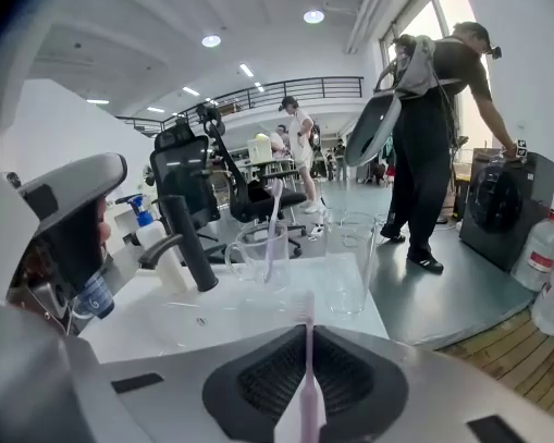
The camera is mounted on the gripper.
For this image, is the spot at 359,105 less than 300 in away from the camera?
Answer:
yes
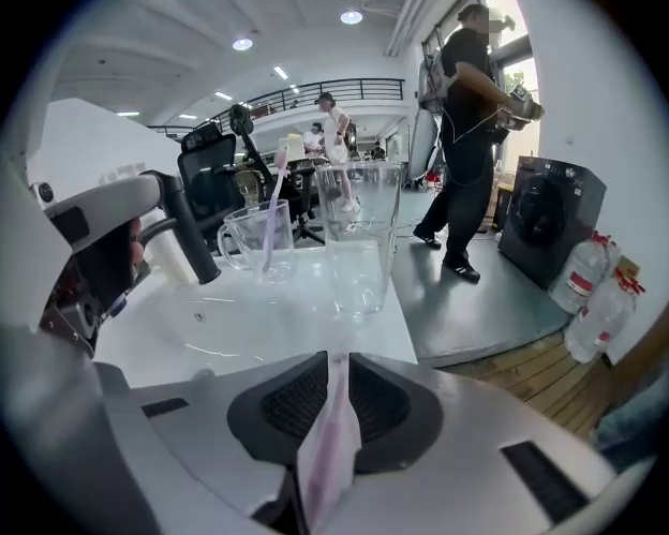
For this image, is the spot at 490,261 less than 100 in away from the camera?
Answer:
yes
